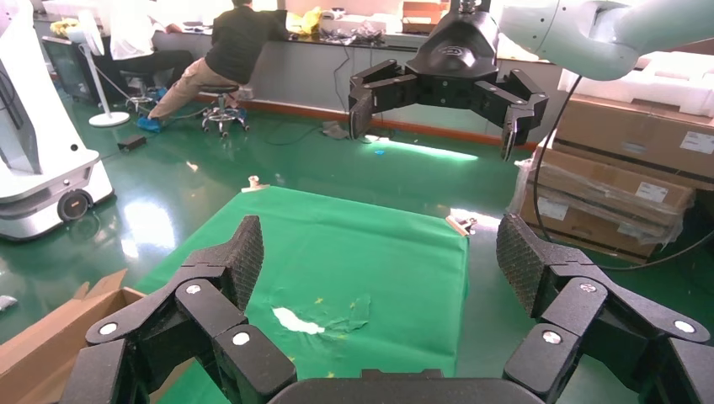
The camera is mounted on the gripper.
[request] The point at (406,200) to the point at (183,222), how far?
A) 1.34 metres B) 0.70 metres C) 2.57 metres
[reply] A
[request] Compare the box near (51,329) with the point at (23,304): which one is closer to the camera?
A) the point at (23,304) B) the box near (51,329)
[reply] B
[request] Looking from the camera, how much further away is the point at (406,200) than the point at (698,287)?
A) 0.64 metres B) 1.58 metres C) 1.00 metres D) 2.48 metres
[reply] A
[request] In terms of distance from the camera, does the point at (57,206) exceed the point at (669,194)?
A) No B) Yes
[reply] B
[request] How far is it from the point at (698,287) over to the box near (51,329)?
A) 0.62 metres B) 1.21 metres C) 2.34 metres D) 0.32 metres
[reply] C
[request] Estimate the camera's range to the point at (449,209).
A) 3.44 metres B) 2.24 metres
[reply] B
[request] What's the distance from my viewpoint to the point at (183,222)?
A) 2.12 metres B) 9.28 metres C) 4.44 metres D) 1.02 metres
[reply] A
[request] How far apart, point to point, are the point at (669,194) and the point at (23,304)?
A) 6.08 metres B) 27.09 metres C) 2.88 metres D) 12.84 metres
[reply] C
